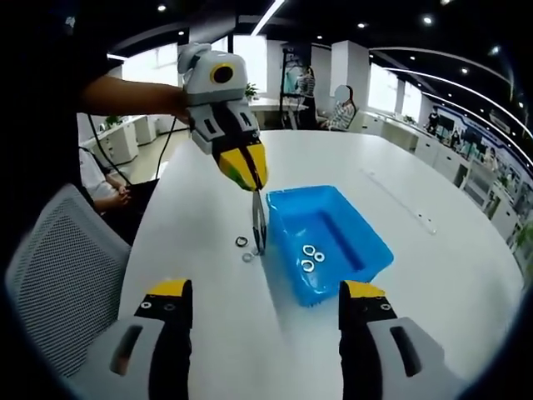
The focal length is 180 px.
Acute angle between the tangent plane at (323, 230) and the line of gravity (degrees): 89
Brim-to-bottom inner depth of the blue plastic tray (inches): 2
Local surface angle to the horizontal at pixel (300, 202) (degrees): 81
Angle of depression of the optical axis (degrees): 36
